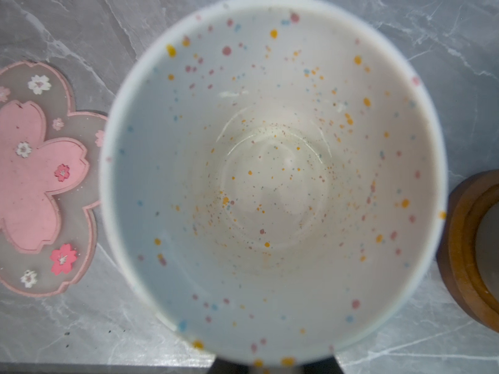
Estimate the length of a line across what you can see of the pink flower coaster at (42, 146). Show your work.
True size ≈ 15.4 cm
Edges: (44, 64), (44, 295)
Size in pixels = 295 − 64 = 231 px
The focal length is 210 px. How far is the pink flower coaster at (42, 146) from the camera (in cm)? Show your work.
Depth = focal length × true size / size in pixels = 210 × 15.4 / 231 = 14.0 cm
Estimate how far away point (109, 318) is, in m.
0.14
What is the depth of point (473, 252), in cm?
14.4
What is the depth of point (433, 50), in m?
0.17
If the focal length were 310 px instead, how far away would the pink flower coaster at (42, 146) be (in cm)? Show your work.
Depth = focal length × true size / size in pixels = 310 × 15.4 / 231 = 20.7 cm
